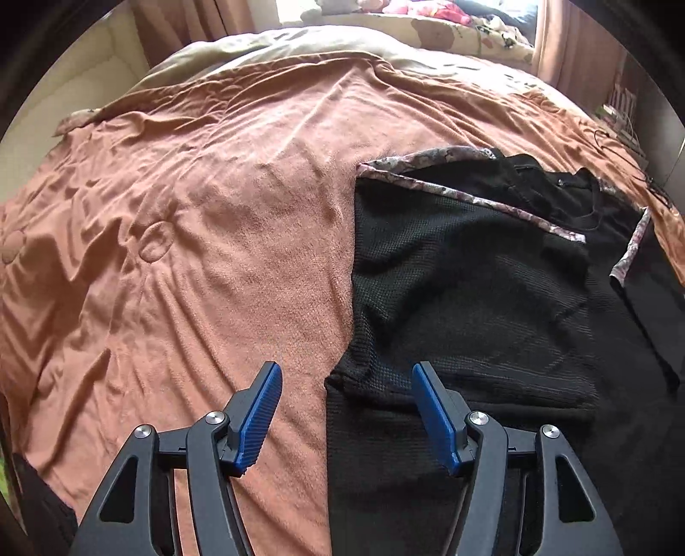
Please estimate how far the surface at 406,229 lies from the surface at 191,261. Answer in metres. 0.199
Farther one, the surface at 151,188 or the surface at 406,229? surface at 151,188
Estimate the distance that separates the surface at 151,188 and the surface at 461,470. Answer in metres. 0.392
The surface at 321,273 closer than the surface at 461,470? no
Tell me the distance from the viewpoint to the surface at 494,212. Answer in metres. 0.207
Straight-line distance, the surface at 321,273 to the surface at 494,212, in metres? 0.169
Looking at this photo, what's the depth of the surface at 191,261, in metres? 0.219
